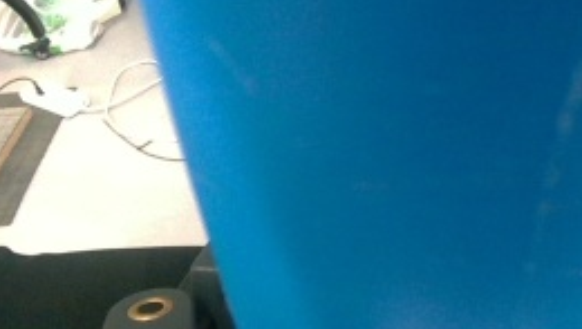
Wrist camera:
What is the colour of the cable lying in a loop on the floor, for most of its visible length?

White or off-white

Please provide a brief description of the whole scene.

A large, smooth blue object fills most of the view, with a pale floor visible to its left. Cables and a white item connected to them lie on the floor, and a white and green item is at the upper left. Black parts, one of which has a brass-coloured ring, are visible along the lower left edge.

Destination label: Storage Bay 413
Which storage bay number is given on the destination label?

The destination label gives storage bay number 413.

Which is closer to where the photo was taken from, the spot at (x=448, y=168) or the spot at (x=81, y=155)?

The spot at (x=448, y=168).

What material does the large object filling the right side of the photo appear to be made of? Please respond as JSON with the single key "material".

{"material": "plastic"}

